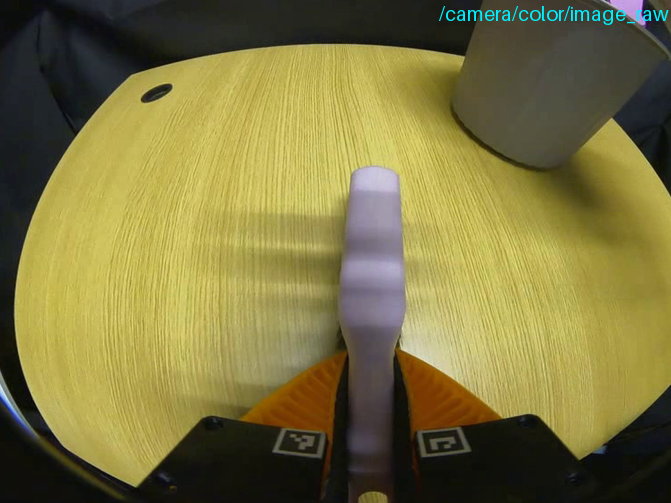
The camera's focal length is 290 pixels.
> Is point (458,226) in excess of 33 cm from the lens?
nope
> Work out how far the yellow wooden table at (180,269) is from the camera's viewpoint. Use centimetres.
15.8 cm
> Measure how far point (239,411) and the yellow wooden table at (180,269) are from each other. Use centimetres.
9.9 cm
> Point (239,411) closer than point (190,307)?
yep
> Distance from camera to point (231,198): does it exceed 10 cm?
yep
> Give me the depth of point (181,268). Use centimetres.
15.8 cm
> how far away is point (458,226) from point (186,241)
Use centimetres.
17.7 cm
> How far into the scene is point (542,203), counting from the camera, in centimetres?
18.2 cm
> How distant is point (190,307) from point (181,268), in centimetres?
2.9 cm
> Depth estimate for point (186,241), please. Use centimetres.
16.5 cm
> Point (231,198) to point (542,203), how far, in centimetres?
23.6 cm
